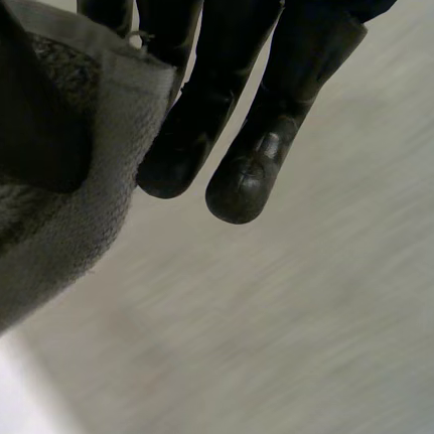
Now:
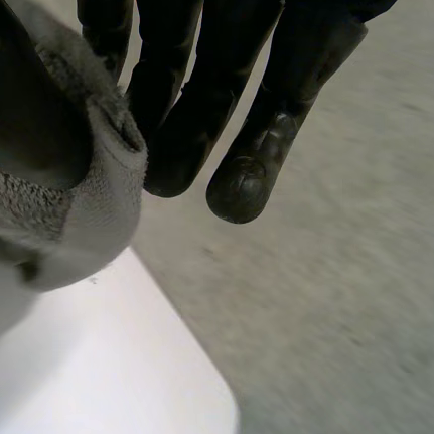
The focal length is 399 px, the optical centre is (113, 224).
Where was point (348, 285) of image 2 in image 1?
[298, 426]
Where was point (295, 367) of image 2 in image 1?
out of view
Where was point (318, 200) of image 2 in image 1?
[255, 324]
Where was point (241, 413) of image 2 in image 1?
out of view
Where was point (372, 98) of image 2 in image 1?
[300, 213]
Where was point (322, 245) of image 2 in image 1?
[264, 377]
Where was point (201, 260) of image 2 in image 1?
[127, 395]
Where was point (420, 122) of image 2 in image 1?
[351, 239]
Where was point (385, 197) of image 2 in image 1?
[326, 321]
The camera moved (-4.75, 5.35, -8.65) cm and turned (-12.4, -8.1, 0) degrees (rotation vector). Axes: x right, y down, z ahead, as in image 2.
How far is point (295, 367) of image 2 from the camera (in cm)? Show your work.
Same point in image 1: out of view, so can't triangulate
Estimated depth ≈ 62.4 cm
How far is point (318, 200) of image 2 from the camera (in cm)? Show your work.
Same point in image 1: (255, 324)
Lens distortion: small
With the camera's turn undone = (255, 324) rotated by (12.4, 8.1, 0) degrees = (317, 239)
Disparity in y = 239 - 200 = 39 px
Pixels from centre = 239 - 224 = 15 px
Depth = (focal length × move down - pixels from centre × move ahead) / disparity = (399 × 5.35 - 15 × (-8.65)) / 39 = (2134.65 - (-129.75)) / 39 = 2264.4 / 39 = 58.1 cm
